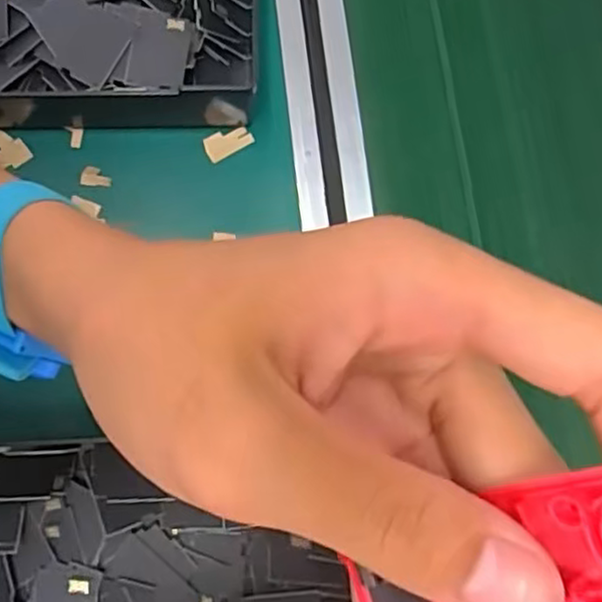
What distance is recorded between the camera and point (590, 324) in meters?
0.151

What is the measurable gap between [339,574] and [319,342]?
225 millimetres

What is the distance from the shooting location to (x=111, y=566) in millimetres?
335

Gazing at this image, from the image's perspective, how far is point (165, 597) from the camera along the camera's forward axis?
0.336 metres

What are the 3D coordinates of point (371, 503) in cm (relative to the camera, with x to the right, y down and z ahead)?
(1.1, 3.7, 14.3)

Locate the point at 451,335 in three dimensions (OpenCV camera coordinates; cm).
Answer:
(2.8, 0.6, 15.2)

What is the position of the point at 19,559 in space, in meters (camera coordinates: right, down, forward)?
(-0.136, 0.123, 0.324)

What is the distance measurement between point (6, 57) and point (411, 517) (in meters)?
0.310

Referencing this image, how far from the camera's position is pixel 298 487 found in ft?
0.459

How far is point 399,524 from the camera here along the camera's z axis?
0.472ft

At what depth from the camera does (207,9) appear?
356 mm

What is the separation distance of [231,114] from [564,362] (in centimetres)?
28.1

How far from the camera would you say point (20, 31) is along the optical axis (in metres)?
0.332

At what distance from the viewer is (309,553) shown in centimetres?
34.6

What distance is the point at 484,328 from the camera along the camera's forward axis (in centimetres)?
15.0

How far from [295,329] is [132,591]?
237mm

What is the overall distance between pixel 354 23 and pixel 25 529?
344 mm
